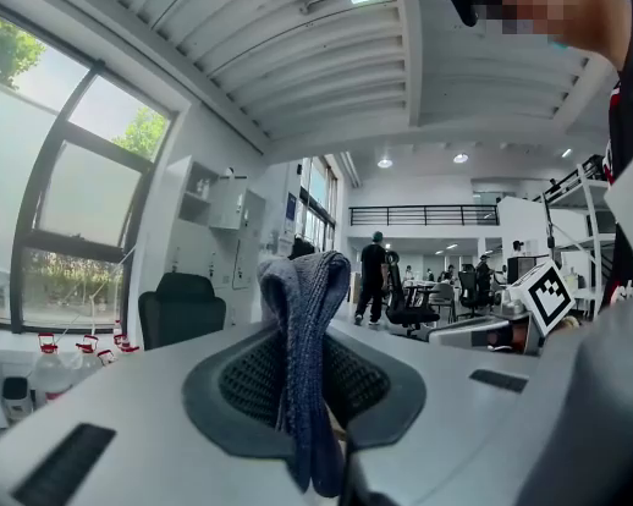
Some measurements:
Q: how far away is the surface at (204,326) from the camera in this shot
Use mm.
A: 1022 millimeters
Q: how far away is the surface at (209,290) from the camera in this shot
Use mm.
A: 1076 millimeters
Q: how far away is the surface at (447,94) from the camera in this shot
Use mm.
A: 1264 millimeters
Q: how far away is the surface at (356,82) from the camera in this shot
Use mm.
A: 1346 millimeters
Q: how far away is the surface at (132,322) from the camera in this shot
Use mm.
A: 1064 millimeters
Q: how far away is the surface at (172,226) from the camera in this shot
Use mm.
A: 951 millimeters
